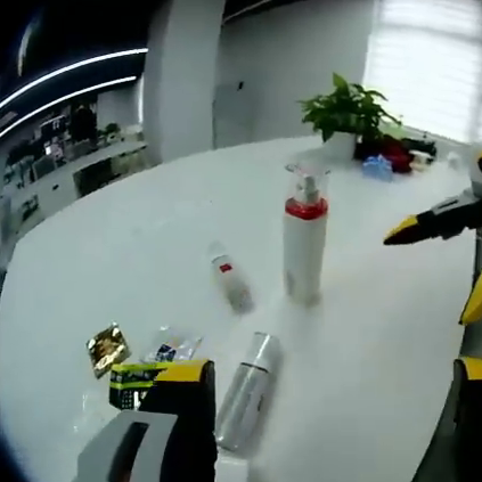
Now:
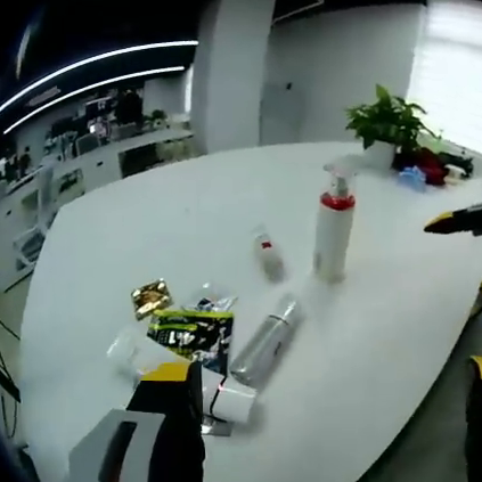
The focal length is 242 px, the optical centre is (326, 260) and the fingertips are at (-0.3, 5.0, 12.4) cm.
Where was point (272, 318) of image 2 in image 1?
[245, 366]
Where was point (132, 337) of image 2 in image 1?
[95, 403]
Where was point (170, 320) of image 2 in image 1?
[131, 377]
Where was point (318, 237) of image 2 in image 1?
[287, 251]
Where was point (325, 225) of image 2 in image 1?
[294, 236]
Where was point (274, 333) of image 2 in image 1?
[251, 385]
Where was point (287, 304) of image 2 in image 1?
[261, 345]
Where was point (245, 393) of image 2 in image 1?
[237, 462]
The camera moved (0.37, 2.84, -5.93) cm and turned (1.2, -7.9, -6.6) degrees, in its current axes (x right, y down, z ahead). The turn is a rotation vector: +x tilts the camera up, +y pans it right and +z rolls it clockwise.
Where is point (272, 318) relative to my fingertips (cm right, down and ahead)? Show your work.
Match in image 1: (245, 366)
Lens distortion: too large to triangulate
Depth by eye ≈ 26.2 cm
Right of the camera ≈ -6.1 cm
Down from the camera ≈ 6.5 cm
From the fingertips = (right, down, depth) − fingertips = (-6.1, 6.5, 26.2) − (-0.3, 5.0, 12.4) = (-5.8, 1.5, 13.8) cm
Between the fingers? no
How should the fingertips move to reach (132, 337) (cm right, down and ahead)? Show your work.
Match in image 1: (95, 403)
Lens distortion: too large to triangulate
Depth by eye ≈ 19.8 cm
Right of the camera ≈ -22.2 cm
Down from the camera ≈ 8.8 cm
From the fingertips = (right, down, depth) − fingertips = (-22.2, 8.8, 19.8) − (-0.3, 5.0, 12.4) = (-21.9, 3.8, 7.4) cm
Between the fingers? no
